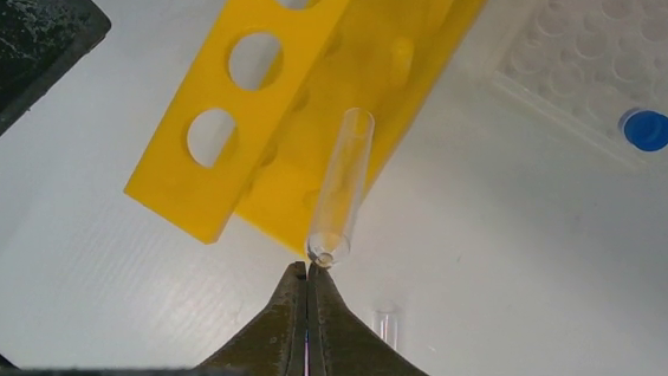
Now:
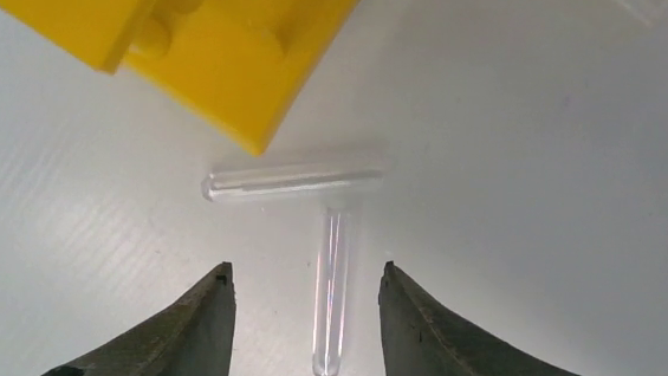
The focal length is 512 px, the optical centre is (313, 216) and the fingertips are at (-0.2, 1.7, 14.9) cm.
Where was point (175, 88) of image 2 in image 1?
[256, 222]
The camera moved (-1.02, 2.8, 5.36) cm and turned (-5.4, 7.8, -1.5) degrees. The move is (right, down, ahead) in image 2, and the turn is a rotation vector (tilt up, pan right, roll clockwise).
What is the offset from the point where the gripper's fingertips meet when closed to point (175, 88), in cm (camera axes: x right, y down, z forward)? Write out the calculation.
In image 1: (256, 222)
Lens distortion: small
Without the rotation = (256, 222) rotated by (5.4, -7.8, 1.5) degrees = (184, 171)
Parallax in y = 171 − 88 = 83 px
Pixels from centre = 171 − 216 = -45 px
Depth = (focal length × move down − pixels from centre × move ahead) / parallax = (512 × 2.8 − (-45) × 5.36) / 83 = (1433.6 − (-241.2)) / 83 = 1674.8 / 83 = 20.2 cm
Right of the camera = (x − centre x) × depth / focal length = (175 − 313) × 20.2 / 512 = -5.4 cm
Down from the camera = (y − centre y) × depth / focal length = (88 − 216) × 20.2 / 512 = -5.0 cm
From the fingertips = (right, down, depth) − fingertips = (-5.4, -5.0, 20.2) − (-0.2, 1.7, 14.9) = (-5.2, -6.7, 5.3) cm
Would closing now pinch that exact spot? no
